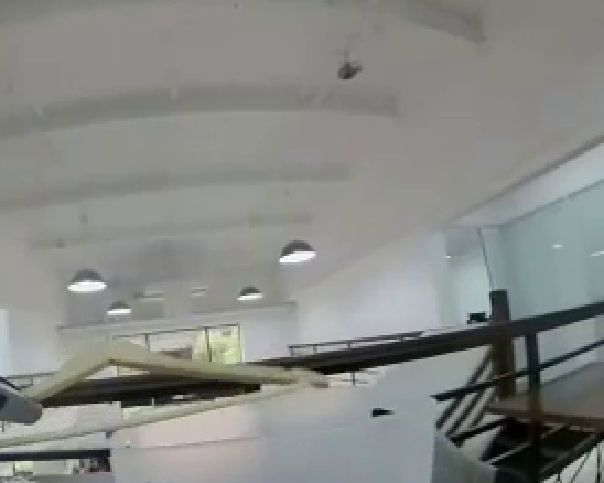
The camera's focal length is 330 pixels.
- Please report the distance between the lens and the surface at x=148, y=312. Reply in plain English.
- I'd estimate 6.83 m.
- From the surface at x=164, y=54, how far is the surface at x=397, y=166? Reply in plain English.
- Looks like 3.33 m.
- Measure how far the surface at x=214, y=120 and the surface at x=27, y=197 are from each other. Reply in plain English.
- 2.79 m or so.
